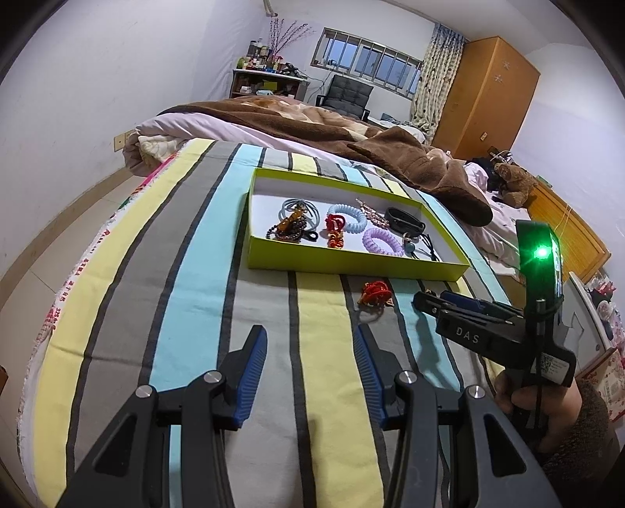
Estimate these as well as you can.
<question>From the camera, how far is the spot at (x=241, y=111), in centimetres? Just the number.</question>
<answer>66.4</answer>
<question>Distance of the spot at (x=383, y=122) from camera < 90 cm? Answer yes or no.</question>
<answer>No</answer>
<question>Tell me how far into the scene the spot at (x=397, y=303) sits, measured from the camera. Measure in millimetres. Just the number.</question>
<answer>227</answer>
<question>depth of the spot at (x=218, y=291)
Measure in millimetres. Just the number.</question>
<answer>179</answer>
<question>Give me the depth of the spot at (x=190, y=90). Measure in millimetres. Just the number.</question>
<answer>1281</answer>
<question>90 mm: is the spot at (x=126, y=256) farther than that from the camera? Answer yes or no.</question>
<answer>Yes</answer>
